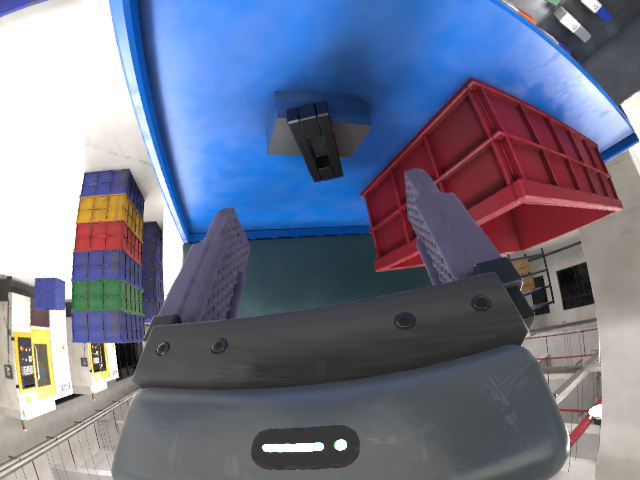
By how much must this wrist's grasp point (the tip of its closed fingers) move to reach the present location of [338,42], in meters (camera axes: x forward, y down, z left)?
(0.022, -0.122, -0.012)

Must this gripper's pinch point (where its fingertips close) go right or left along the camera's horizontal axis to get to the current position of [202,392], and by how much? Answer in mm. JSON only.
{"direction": "left", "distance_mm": 27}

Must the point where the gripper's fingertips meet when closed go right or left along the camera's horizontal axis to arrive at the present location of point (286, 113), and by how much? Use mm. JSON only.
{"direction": "left", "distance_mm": 25}

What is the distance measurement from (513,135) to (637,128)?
337.0cm

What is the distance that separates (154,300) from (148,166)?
1.16 m

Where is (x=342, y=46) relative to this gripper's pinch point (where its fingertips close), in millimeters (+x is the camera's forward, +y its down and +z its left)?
(26, -122, -15)

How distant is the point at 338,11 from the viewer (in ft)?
0.49

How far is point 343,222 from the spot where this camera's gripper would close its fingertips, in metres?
0.41

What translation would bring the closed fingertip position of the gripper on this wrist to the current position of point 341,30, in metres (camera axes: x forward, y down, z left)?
(0.012, -0.126, -0.013)

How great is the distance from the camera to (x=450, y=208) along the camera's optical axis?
0.10m

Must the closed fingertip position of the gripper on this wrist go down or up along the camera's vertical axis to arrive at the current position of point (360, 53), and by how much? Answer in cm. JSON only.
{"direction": "up", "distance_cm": 12.2}

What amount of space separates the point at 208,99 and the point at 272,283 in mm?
341

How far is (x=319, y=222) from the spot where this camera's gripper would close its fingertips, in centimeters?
38.6

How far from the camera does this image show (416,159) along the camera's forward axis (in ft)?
1.03

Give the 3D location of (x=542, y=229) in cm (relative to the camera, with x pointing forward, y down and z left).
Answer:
(45.5, -2.0, -42.4)

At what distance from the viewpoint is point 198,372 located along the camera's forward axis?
60 mm

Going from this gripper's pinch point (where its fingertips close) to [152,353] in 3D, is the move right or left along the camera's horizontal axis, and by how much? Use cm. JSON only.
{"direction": "left", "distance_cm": 4.6}

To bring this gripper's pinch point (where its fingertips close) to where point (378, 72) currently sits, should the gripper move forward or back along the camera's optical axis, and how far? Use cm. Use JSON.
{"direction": "forward", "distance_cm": 5.5}

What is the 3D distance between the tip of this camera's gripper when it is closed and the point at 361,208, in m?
0.36

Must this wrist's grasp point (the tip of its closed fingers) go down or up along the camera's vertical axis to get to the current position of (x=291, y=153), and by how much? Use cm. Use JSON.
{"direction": "up", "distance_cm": 6.2}
